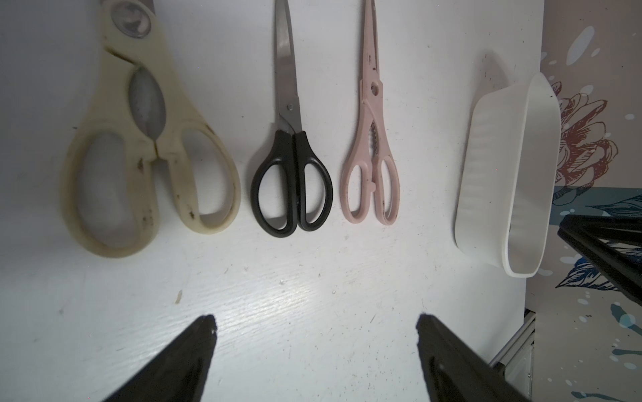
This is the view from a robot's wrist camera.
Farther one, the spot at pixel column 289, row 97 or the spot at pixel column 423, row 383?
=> spot at pixel column 423, row 383
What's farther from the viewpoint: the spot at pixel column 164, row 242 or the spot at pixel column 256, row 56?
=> spot at pixel column 256, row 56
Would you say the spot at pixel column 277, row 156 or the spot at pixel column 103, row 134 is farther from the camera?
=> spot at pixel column 277, row 156
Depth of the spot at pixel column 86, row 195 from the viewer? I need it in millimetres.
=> 115
